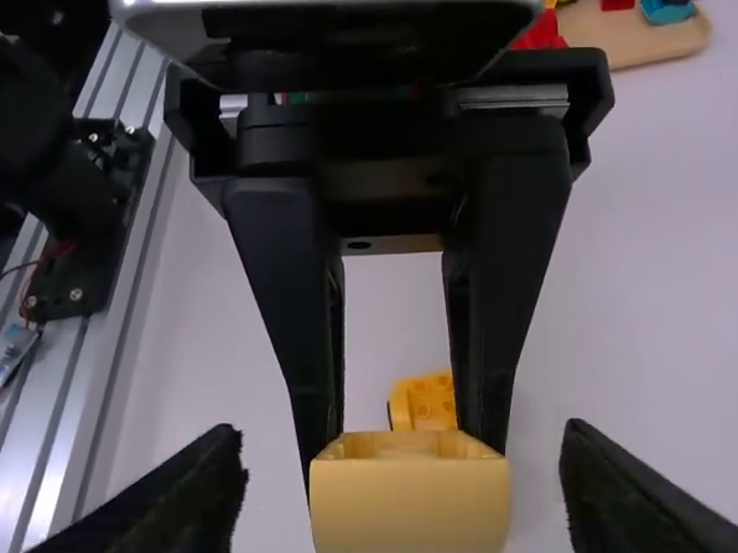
Operator: How much distance separates the camera from the block at pixel 409,505? A rough figure will do.
Robot: 8 centimeters
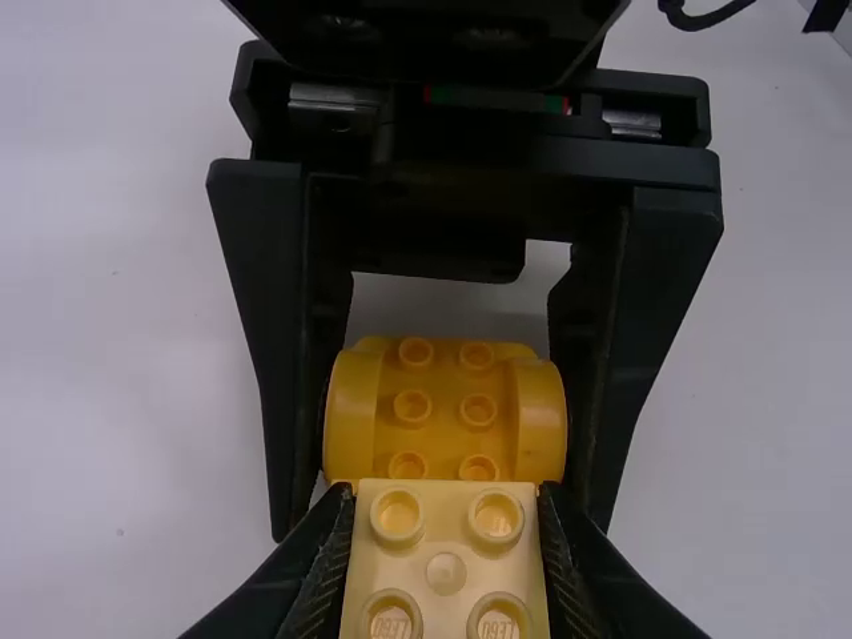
Operator: How much distance separates the camera from the pale yellow block at pixel 446,575? A rough figure will do.
Robot: 9 centimeters
